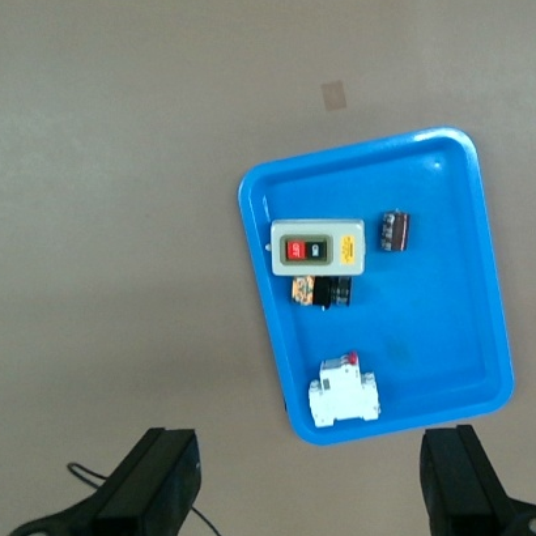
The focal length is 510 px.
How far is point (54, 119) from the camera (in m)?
0.568
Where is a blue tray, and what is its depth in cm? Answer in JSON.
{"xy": [421, 322], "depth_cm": 59.9}
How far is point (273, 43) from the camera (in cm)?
55.4
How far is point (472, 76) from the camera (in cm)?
55.8
